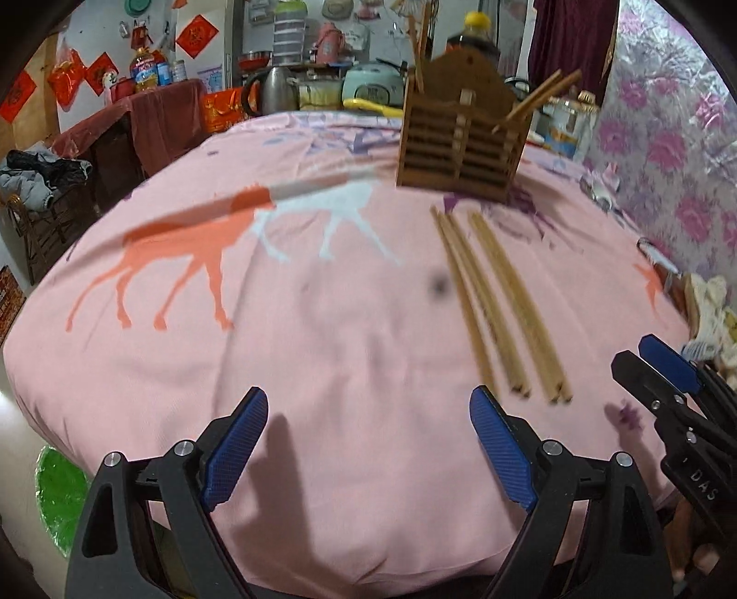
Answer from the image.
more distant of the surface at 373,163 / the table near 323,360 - The surface at 373,163
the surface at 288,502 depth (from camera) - 0.096 metres
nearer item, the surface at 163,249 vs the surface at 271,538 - The surface at 271,538
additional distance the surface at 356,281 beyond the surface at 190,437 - 0.085 metres
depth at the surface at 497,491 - 0.103 metres
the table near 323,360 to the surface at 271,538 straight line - 0.094 metres
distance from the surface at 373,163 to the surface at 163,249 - 0.281 metres
